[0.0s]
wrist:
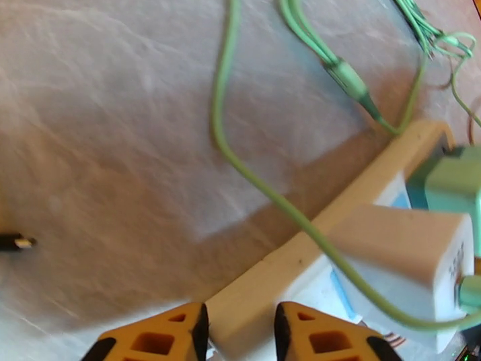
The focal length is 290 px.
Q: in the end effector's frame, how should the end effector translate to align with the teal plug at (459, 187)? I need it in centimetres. You'd go 9.7 cm to the right and 3.2 cm up.
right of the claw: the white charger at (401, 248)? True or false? True
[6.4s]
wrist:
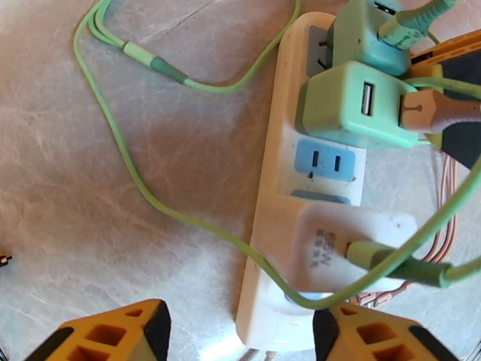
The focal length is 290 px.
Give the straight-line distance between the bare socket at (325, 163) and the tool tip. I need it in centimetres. Close to 8.0 cm.
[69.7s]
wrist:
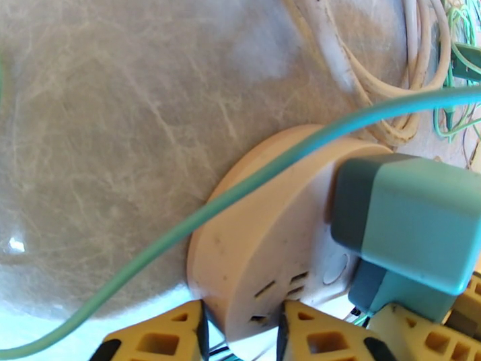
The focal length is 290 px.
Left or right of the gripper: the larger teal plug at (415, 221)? Right, judging by the image.
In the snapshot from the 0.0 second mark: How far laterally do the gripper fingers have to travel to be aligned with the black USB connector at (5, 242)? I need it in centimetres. Probably 9.1 cm to the left.
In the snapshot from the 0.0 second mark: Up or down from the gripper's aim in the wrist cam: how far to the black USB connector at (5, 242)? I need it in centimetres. Just 2.4 cm up.
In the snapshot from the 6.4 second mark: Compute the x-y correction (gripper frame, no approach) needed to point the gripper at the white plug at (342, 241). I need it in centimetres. 3.5 cm to the right and 1.8 cm up in the gripper's own frame.
